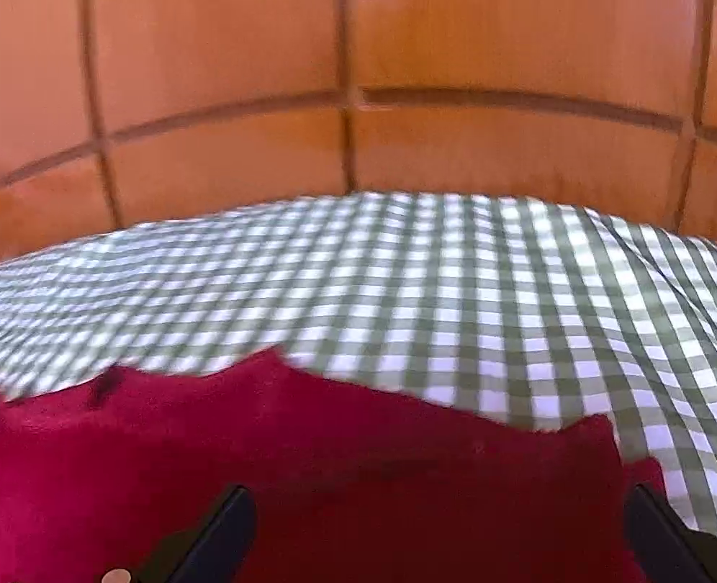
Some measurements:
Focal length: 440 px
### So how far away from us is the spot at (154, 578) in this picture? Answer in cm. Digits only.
6.5

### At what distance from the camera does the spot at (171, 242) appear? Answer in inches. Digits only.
18.3

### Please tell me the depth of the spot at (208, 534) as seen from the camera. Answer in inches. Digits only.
3.2

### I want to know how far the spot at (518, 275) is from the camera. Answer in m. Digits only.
0.331

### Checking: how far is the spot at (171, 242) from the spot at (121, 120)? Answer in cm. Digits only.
22.7

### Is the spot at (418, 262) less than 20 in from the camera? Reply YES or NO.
YES

